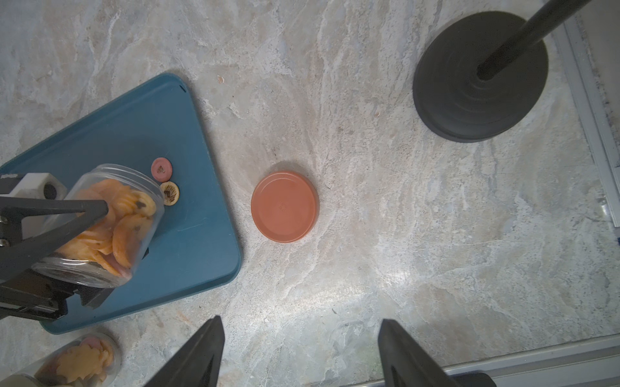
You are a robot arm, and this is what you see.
Of the point at [48, 45] and the point at [69, 268], which sits deeper in the scene? Reply in plain English. Of the point at [48, 45] and the point at [69, 268], the one farther from the camera is the point at [48, 45].
From the tray at [188, 241], how far is the lid at [284, 205]? Reply in plain English. The Euclidean distance from the tray at [188, 241] to the lid at [284, 205] measures 5.9 in.
please estimate depth for the jar at [110, 215]
Reply in plain English. Seen from the camera, the jar at [110, 215] lies at a depth of 8.9 in.
Estimate the camera's range to the tray at [188, 241]. Reply in plain English. The tray at [188, 241] is at a depth of 12.0 in.
distance the point at [459, 105] and the point at [153, 32]
Reply in plain English. The point at [459, 105] and the point at [153, 32] are 15.3 in apart.
how far apart the point at [69, 268] and the jar at [110, 215]
Reply in plain English. A string stretched from the point at [69, 268] to the jar at [110, 215] would measure 2.2 in.
